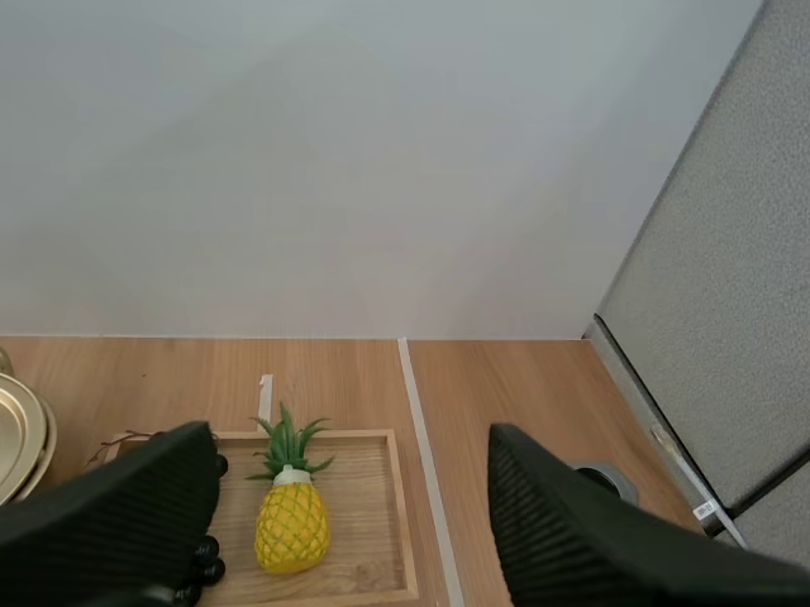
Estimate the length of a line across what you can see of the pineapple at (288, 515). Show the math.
Real span ~ 11.6 cm
Endpoints: (286, 574), (293, 426)
Span in the image = sqrt((293 - 286)**2 + (574 - 426)**2) = 148 px
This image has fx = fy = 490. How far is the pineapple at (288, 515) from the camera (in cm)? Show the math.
Distance = focal length * real span / span in the image = 490 * 11.6 / 148 = 38.4 cm
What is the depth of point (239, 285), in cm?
53.8
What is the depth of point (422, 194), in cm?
49.5
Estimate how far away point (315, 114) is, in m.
0.423
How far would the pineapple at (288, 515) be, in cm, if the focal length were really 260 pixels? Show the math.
Distance = focal length * real span / span in the image = 260 * 11.6 / 148 = 20.4 cm
